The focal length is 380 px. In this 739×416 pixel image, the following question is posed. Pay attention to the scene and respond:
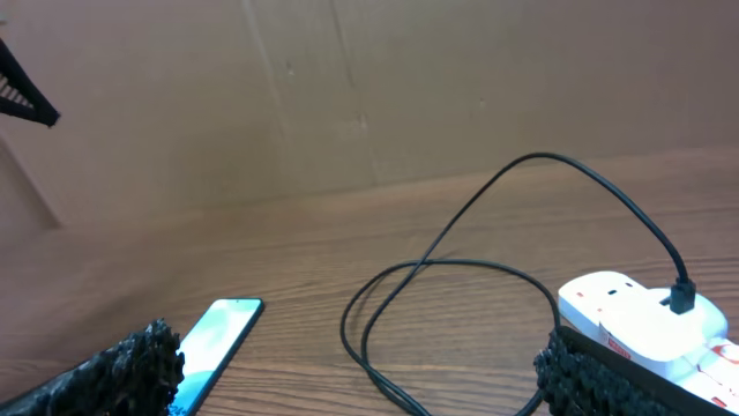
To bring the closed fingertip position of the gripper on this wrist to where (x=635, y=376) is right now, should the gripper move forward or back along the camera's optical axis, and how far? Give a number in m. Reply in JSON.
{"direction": "back", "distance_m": 0.028}

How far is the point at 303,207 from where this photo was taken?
0.672m

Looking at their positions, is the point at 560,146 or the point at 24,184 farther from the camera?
the point at 24,184

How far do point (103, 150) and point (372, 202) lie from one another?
59.4 centimetres

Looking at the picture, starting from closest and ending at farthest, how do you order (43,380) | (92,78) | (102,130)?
(43,380)
(92,78)
(102,130)

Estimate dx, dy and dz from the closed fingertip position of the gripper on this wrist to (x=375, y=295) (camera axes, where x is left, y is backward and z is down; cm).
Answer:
(-1.1, -32.6, 6.4)

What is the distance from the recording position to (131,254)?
675mm

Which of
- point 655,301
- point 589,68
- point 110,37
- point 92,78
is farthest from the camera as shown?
point 92,78

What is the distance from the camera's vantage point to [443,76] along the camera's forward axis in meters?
0.563

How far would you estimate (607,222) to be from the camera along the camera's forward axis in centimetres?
43.1

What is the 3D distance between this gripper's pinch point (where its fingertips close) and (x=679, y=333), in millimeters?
244

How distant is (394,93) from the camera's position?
0.591 m

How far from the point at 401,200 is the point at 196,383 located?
374 mm

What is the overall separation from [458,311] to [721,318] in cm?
19.1

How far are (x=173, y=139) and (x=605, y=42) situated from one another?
737 millimetres

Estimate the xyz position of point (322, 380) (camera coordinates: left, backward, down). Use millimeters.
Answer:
(39, -337, 157)

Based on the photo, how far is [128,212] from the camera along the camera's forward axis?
85.0 cm

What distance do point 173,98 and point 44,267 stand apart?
0.423m

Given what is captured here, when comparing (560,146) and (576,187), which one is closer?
(576,187)

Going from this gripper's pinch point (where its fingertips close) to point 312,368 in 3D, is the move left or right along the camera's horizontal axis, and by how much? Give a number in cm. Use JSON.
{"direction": "left", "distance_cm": 5.0}

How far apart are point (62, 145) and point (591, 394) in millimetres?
1018

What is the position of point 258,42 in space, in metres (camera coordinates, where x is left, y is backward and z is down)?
(0.173, -0.599, -0.264)

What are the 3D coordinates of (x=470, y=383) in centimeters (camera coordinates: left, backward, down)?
(-8.4, -30.0, 14.2)

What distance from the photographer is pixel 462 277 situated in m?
0.409

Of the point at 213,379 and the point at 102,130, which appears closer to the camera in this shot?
the point at 213,379

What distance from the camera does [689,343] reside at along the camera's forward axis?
8.98 inches

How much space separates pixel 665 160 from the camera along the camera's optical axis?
0.517 meters
